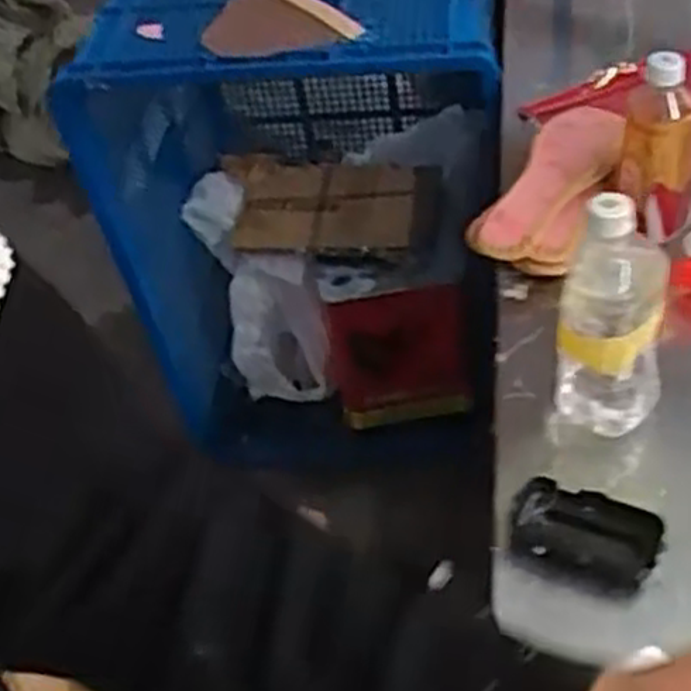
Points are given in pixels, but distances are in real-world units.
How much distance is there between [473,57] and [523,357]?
17.58 inches

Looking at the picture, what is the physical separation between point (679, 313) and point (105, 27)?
0.86 metres

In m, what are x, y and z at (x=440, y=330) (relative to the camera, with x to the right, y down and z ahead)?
(0.138, -0.022, 1.428)

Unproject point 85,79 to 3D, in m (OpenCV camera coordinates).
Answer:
(-0.320, -0.329, 1.244)

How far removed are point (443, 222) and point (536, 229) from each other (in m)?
0.61

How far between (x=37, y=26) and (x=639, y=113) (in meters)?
1.65

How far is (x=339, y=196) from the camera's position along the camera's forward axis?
1.62m

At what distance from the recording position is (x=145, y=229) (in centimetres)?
170.3

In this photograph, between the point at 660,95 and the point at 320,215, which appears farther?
the point at 320,215

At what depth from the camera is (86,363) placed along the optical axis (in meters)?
0.34

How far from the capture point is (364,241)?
1.60m

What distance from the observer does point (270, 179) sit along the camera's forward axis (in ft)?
5.60

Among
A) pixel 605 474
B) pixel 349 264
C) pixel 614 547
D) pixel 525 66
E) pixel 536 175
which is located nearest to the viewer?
pixel 614 547

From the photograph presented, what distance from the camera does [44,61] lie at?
216.6 cm

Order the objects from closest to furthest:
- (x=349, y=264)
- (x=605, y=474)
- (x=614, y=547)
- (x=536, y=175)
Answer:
(x=614, y=547) → (x=605, y=474) → (x=536, y=175) → (x=349, y=264)

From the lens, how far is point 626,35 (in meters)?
1.25

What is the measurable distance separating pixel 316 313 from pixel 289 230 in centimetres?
14.3

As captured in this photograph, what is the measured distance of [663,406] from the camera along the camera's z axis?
81.6 cm

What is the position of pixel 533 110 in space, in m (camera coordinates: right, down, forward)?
(0.219, -0.273, 1.133)

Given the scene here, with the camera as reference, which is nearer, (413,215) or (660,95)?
(660,95)

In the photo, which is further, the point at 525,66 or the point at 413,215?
the point at 413,215

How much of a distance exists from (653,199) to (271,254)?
0.82 meters

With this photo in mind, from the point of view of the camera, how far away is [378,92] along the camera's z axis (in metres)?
1.71
